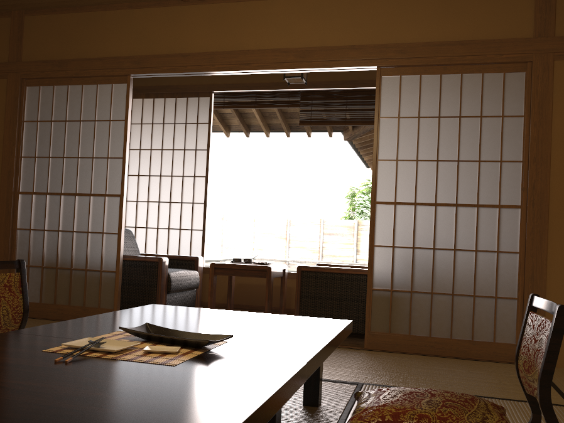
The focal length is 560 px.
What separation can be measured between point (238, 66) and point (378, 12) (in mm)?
1052

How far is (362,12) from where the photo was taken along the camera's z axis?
3913 mm

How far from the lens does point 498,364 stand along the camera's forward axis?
3455mm

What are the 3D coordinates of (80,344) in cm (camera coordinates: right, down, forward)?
(-58, 39, 161)

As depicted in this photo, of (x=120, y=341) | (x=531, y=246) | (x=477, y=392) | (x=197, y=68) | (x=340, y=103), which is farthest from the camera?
(x=340, y=103)

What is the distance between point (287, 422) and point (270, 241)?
32.6 feet

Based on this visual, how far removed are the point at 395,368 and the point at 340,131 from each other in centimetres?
470

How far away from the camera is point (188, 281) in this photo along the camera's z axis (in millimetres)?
4977

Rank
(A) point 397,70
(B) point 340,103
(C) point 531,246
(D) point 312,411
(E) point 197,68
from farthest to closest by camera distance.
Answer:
(B) point 340,103, (E) point 197,68, (A) point 397,70, (C) point 531,246, (D) point 312,411

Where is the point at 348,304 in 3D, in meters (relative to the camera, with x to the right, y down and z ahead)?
(0.49, 0.70, 4.14)

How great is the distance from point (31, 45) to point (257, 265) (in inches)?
101

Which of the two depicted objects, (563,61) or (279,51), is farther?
(279,51)

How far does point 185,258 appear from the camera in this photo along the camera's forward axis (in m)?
5.30

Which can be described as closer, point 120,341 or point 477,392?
point 120,341

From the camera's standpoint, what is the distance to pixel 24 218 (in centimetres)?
751

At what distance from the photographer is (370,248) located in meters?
3.80

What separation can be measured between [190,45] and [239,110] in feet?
9.81

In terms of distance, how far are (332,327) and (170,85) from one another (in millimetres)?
4513

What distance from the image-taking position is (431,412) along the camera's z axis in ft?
5.85

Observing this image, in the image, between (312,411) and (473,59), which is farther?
(473,59)

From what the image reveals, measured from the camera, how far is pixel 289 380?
134 centimetres

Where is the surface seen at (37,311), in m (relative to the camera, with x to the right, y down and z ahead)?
(-1.95, 0.80, 4.43)

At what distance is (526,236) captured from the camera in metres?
3.53
